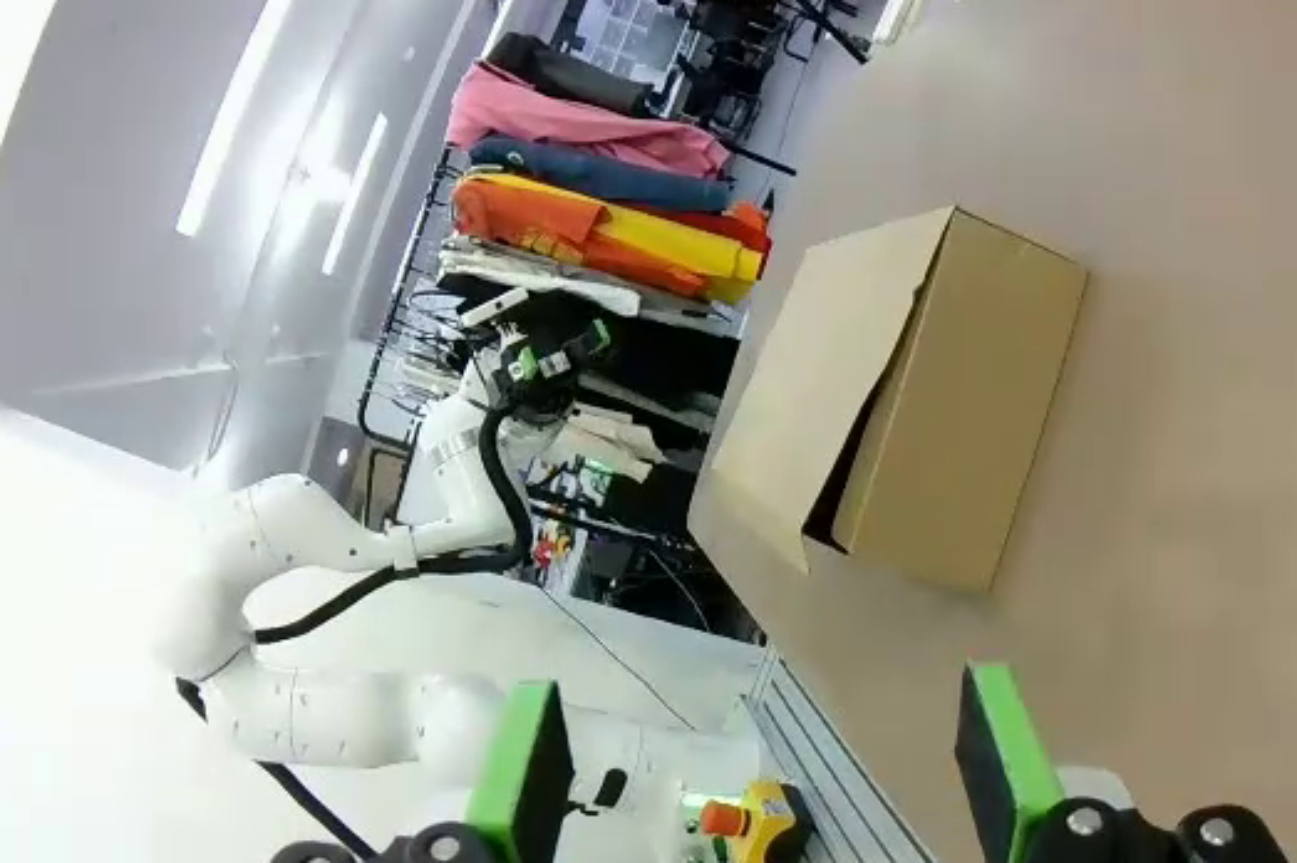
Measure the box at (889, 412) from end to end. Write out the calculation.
Actual size ≈ 17.8 cm
Edges: (843, 548), (960, 210)
Size in pixels = √((960 − 843)² + (548 − 210)²) = 358 px
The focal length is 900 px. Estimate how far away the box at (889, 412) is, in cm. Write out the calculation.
Distance from the camera = focal length × actual size ÷ size in pixels = 900 × 17.8 ÷ 358 = 44.7 cm
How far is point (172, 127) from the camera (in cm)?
252.8
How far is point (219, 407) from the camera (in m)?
3.930
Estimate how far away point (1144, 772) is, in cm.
31.0
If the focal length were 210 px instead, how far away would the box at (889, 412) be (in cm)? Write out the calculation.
Distance from the camera = focal length × actual size ÷ size in pixels = 210 × 17.8 ÷ 358 = 10.4 cm
